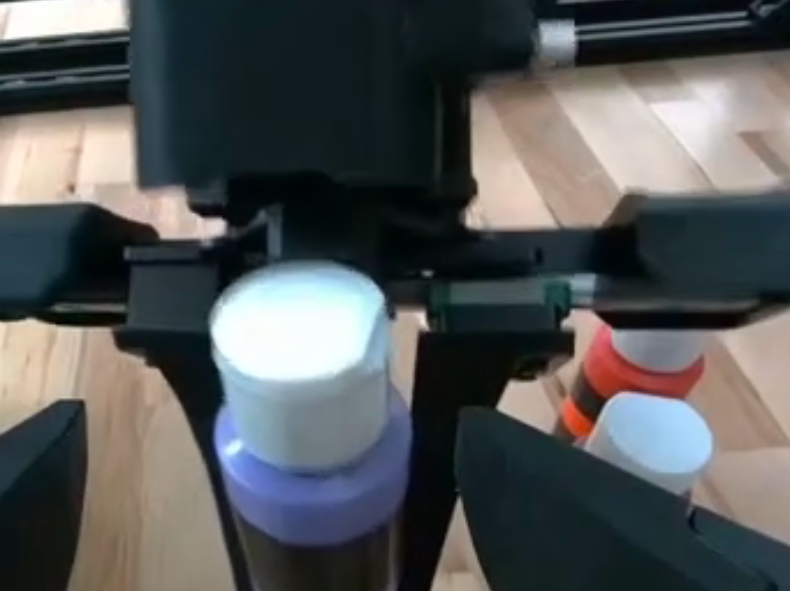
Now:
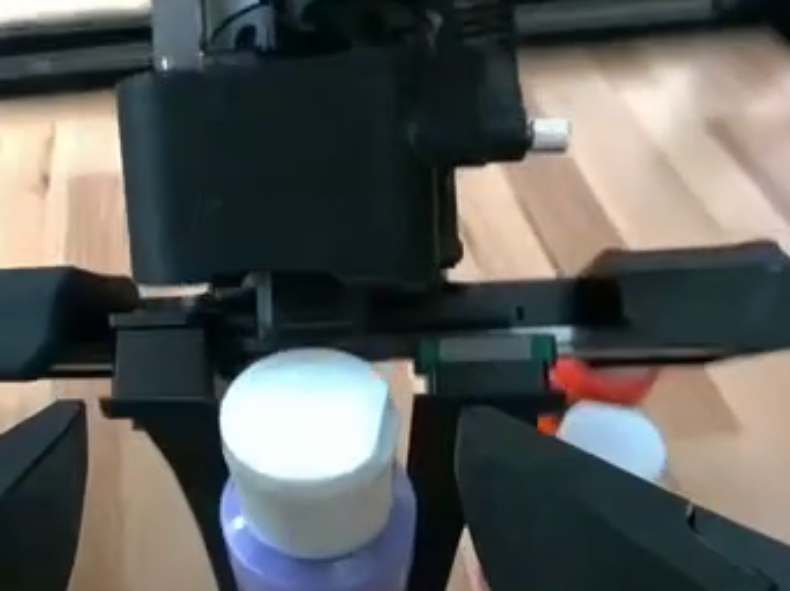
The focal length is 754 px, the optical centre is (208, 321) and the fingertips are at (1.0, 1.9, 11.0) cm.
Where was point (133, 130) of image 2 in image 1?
[140, 41]
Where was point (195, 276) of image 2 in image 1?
[204, 191]
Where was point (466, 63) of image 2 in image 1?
out of view
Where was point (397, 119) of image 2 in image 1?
[399, 21]
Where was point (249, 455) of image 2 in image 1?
[242, 361]
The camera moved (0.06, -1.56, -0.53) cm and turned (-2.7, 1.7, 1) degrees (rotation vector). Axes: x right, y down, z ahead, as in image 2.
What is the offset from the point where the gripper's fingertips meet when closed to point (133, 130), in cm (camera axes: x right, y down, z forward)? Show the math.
Same point in image 1: (140, 41)
Lens distortion: small
Corrected for the turn = (140, 41) rotated by (2.7, -1.7, -1) degrees = (111, 0)
Parallax in y = 0 − 130 = -130 px
Pixels from centre = 0 − 321 = -321 px
Depth = (focal length × move down − pixels from centre × move ahead) ÷ parallax = (754 × (-1.56) − (-321) × (-0.53)) ÷ (-130) = (-1176.24 − 170.13) ÷ (-130) = -1346.37 ÷ (-130) = 10.4 cm
Right of the camera = (x − centre x) × depth ÷ focal length = (133 − 208) × 10.4 ÷ 754 = -1.0 cm
Down from the camera = (y − centre y) × depth ÷ focal length = (130 − 321) × 10.4 ÷ 754 = -2.6 cm
Offset = (right, down, depth) − fingertips = (-1.0, -2.6, 10.4) − (1.0, 1.9, 11.0) = (-2.0, -4.5, -0.6) cm
Would the fingertips close on that exact spot? no
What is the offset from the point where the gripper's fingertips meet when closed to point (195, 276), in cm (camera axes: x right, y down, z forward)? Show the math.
Same point in image 1: (204, 191)
Lens distortion: small
Corrected for the turn = (204, 191) rotated by (2.7, -1.7, -1) degrees = (179, 154)
Parallax in y = 154 − 276 = -122 px
Pixels from centre = 154 − 321 = -167 px
Depth = (focal length × move down − pixels from centre × move ahead) ÷ parallax = (754 × (-1.56) − (-167) × (-0.53)) ÷ (-122) = (-1176.24 − 88.51) ÷ (-122) = -1264.75 ÷ (-122) = 10.4 cm
Right of the camera = (x − centre x) × depth ÷ focal length = (195 − 208) × 10.4 ÷ 754 = -0.2 cm
Down from the camera = (y − centre y) × depth ÷ focal length = (276 − 321) × 10.4 ÷ 754 = -0.6 cm
Offset = (right, down, depth) − fingertips = (-0.2, -0.6, 10.4) − (1.0, 1.9, 11.0) = (-1.2, -2.5, -0.6) cm
Would the fingertips close on that exact spot? no
